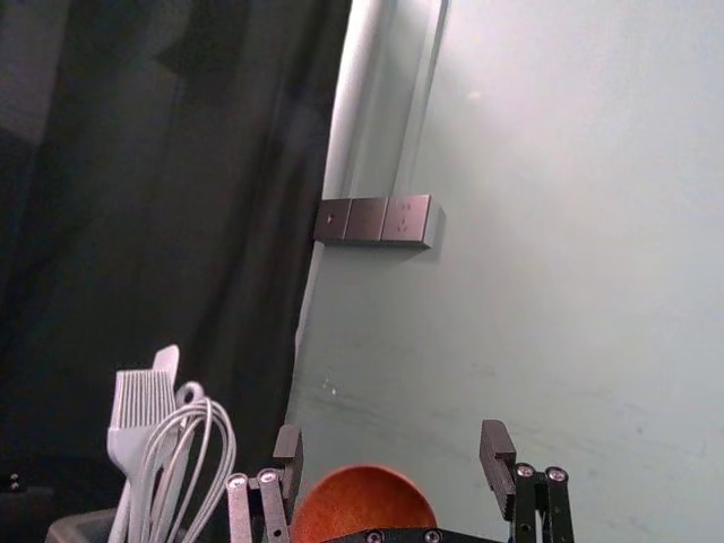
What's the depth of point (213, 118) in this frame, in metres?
Roughly 0.805 m

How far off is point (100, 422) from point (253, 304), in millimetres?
Roughly 324 mm

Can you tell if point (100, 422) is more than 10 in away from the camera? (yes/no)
Yes

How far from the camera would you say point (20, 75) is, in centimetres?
Roughly 61.5 cm

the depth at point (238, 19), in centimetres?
Roughly 82.1 cm

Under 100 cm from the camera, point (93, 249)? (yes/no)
Yes

